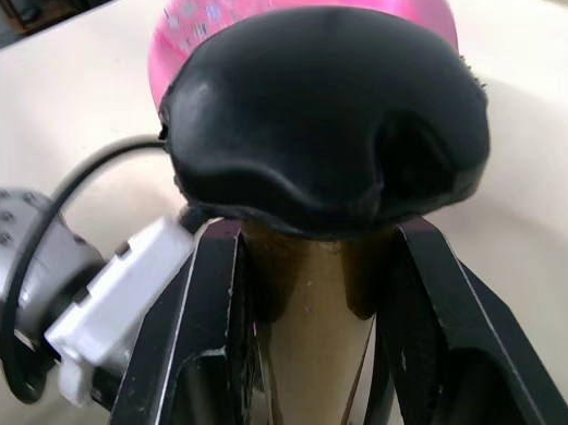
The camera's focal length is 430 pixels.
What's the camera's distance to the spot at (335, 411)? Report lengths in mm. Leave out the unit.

103

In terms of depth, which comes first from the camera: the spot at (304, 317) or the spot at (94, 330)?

spot at (304, 317)

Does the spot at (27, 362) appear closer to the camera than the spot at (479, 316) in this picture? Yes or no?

no

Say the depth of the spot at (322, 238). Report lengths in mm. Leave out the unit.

58

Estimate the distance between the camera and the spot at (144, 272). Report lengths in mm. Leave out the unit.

137

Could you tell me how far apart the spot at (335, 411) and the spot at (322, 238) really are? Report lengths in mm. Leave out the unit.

63

